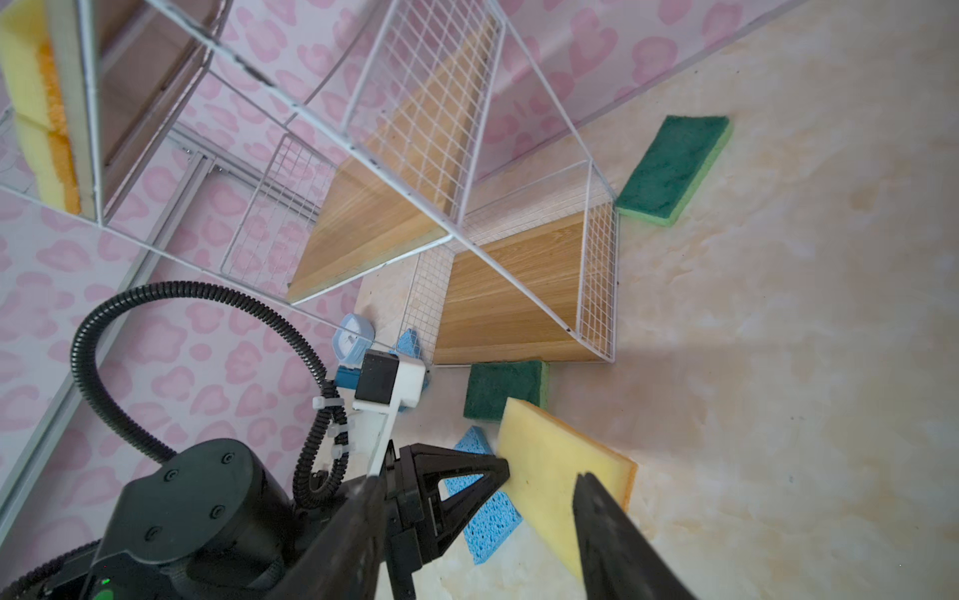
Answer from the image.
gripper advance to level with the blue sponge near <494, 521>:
7 inches
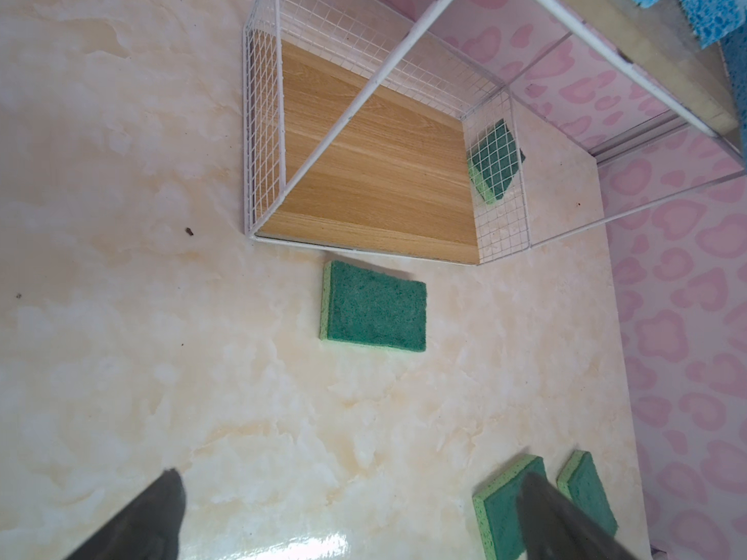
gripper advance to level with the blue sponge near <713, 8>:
6 inches
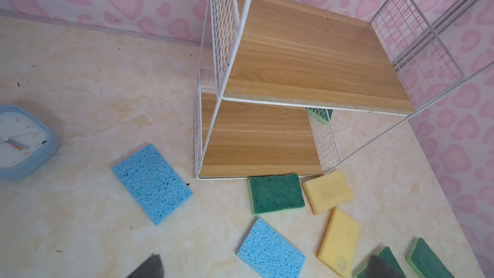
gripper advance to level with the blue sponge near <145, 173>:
10 inches
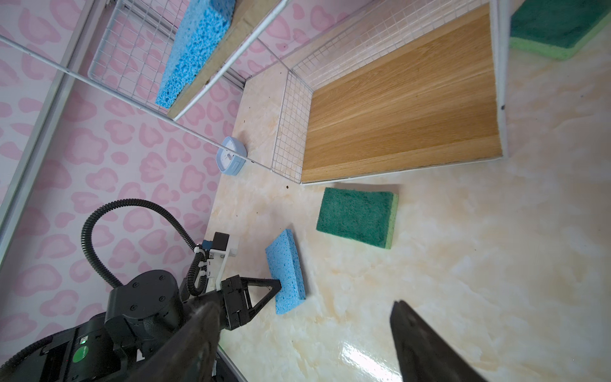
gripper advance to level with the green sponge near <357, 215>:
8 inches
